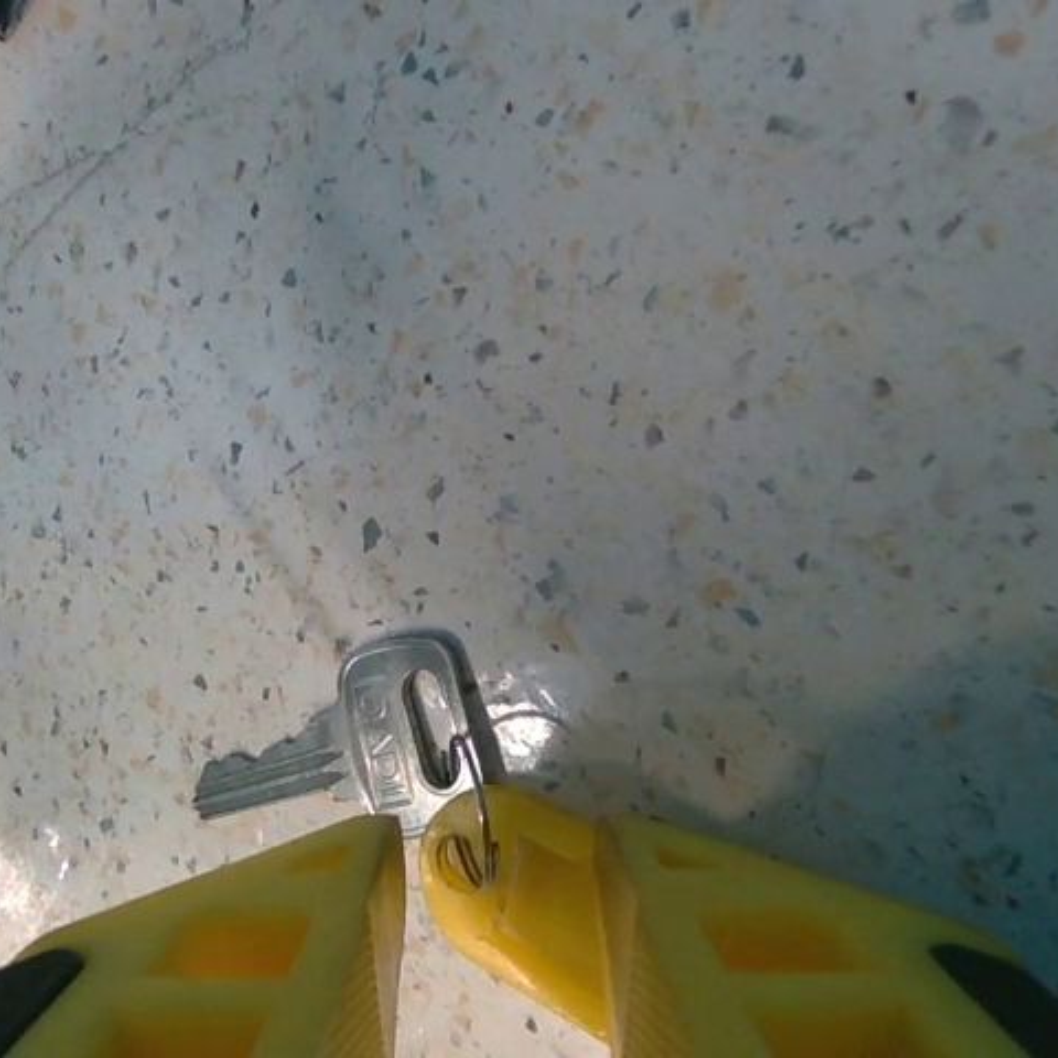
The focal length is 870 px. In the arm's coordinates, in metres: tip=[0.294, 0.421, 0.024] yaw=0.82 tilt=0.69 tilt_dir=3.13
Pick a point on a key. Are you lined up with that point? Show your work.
Key: pixel (378, 739)
Going straight down, the gripper lands at: (535, 835)
Gap right in the image: about -0.025 m
Gap up in the image: about 0.008 m
Image right, in the arm's axes = (cos(yaw), sin(yaw)) = (cos(0.82), sin(0.82)) = (0.682, 0.731)
Image up, in the arm's axes = (-sin(yaw), cos(yaw)) = (-0.731, 0.682)
Move = gap right * image right + gap up * image up = -0.025 * (0.682, 0.731) + 0.008 * (-0.731, 0.682) = (-0.023, -0.013) m
New position = tip + move = (0.294, 0.421) + (-0.023, -0.013) = (0.271, 0.408) m
Distance to move = sqrt((-0.023)^2 + (-0.013)^2) = 0.026 m
Lined up (within 0.02 m)? 0.026 >= 0.02, so no
